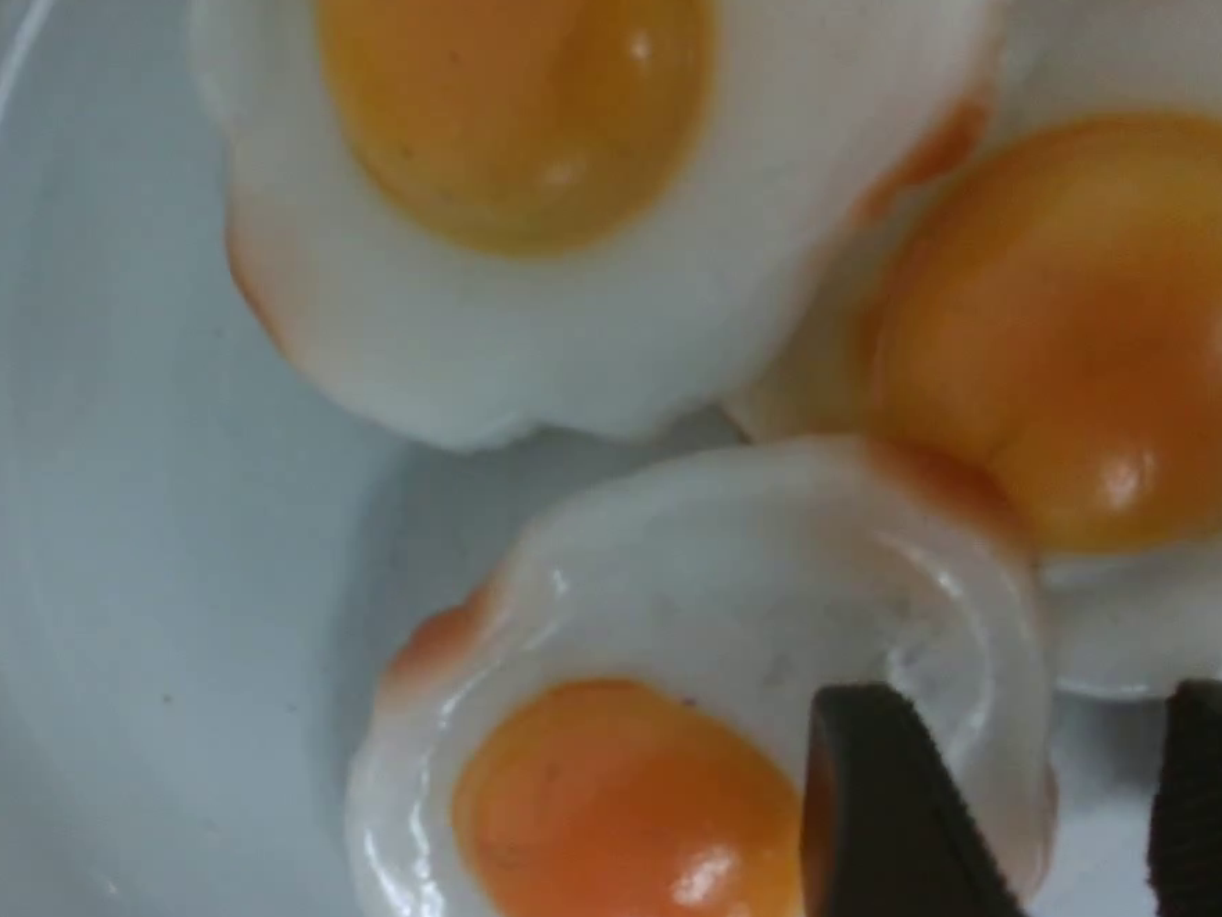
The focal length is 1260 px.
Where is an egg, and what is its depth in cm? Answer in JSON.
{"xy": [580, 767], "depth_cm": 12.3}
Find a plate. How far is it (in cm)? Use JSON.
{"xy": [124, 555], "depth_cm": 14.9}
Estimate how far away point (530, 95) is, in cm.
11.4
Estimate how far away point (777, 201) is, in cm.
11.1
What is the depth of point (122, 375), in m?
0.14
